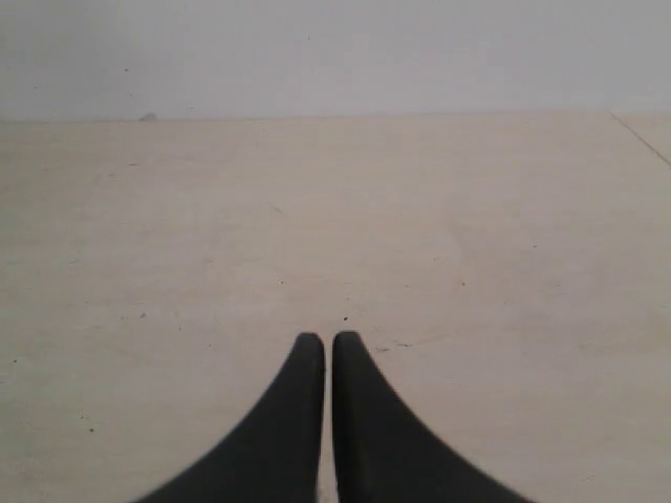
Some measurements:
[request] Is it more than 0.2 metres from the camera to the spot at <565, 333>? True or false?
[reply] True.
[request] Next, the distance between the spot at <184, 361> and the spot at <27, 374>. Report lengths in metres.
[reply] 0.099
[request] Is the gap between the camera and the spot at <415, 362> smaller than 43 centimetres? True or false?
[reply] True.
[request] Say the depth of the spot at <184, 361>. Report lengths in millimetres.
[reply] 344
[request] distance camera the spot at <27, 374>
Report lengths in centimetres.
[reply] 33.7
